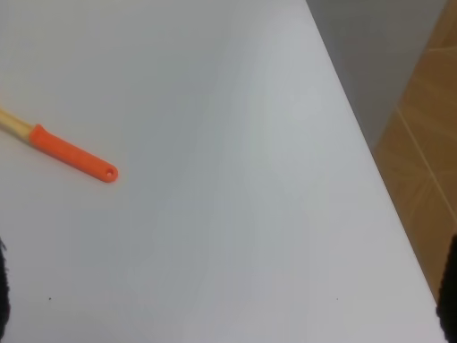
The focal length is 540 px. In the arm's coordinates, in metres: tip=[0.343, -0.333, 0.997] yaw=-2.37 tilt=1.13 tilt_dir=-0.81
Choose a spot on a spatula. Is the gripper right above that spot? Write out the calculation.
Spatula: pixel (28, 137)
Where the gripper would land: below the image
Offset right in the image ≈ -0.141 m
Offset up in the image ≈ 0.243 m
Image right, in the arm's axes = (cos(yaw), sin(yaw)) = (cos(-2.37), sin(-2.37)) = (-0.717, -0.697)
Image up, in the arm's axes = (-sin(yaw), cos(yaw)) = (0.697, -0.717)
Move = offset right × image right + offset up × image up = -0.141 × (-0.717, -0.697) + 0.243 × (0.697, -0.717) = (0.270, -0.076) m
Target = tip + move = (0.343, -0.333) + (0.270, -0.076) = (0.613, -0.409) m
Distance to move = √(0.270² + (-0.076)²) = 0.280 m
Lined up (within 0.02 m)? 0.280 ≥ 0.02, so no
